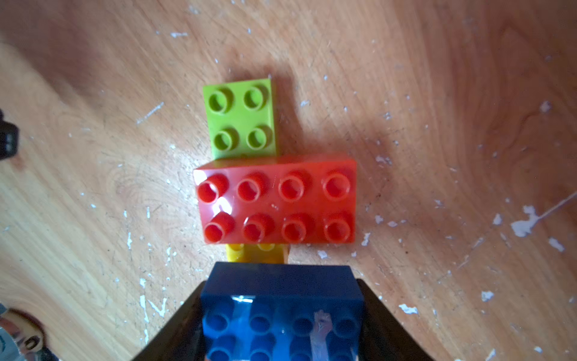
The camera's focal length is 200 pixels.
> If I'm looking through this camera, how far away is the surface at (435, 86) in millimeters? Reply in plain English.
Measured from the camera, the surface at (435, 86) is 99 mm away.
> Who's farther from the camera here, the surface at (50, 107) or the surface at (220, 109)? Reply in plain English.
Of the surface at (50, 107) and the surface at (220, 109), the more remote from the camera is the surface at (50, 107).
> Can you estimate how far the surface at (435, 86) is from the surface at (489, 203) in millimeters? Reply in plain English.
The distance of the surface at (489, 203) from the surface at (435, 86) is about 67 mm.
